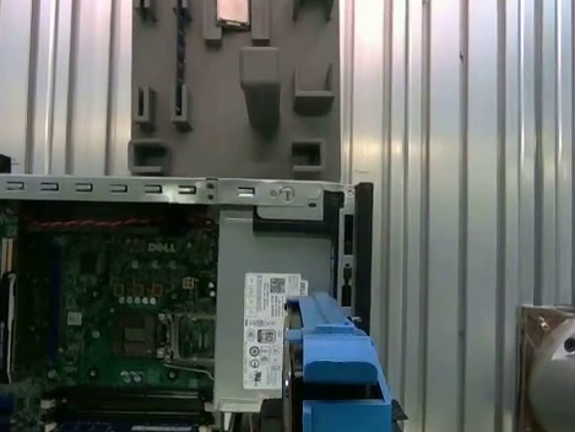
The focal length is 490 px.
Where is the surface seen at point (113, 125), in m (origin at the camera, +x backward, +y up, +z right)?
(-0.494, 0.090, -0.175)

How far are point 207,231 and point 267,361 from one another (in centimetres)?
17.9

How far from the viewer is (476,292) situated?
0.49 meters

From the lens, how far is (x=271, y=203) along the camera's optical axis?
1.043 ft

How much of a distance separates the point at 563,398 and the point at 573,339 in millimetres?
58

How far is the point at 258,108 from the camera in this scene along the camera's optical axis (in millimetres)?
426

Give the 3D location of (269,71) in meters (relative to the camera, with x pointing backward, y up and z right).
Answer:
(-0.350, 0.102, -0.013)

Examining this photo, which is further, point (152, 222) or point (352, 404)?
point (152, 222)

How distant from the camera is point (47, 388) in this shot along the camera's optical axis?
17.88 inches

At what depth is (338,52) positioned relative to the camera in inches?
19.41

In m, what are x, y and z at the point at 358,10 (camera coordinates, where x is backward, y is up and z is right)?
(-0.507, 0.212, 0.073)

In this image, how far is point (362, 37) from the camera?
50.4 cm

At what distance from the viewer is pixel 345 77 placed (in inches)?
19.73

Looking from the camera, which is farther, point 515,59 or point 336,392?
point 515,59

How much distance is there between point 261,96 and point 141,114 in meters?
0.15

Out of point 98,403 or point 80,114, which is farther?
point 80,114

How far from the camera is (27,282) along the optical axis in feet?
1.34

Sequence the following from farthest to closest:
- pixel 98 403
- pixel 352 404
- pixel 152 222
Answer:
pixel 98 403 > pixel 152 222 > pixel 352 404

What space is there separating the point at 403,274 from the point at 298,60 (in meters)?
0.24

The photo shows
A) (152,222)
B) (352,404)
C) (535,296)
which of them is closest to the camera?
(352,404)

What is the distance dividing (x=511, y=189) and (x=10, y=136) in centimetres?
51.0

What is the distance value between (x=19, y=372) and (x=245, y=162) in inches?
10.76

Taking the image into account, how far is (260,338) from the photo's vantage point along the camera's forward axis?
12.78 inches
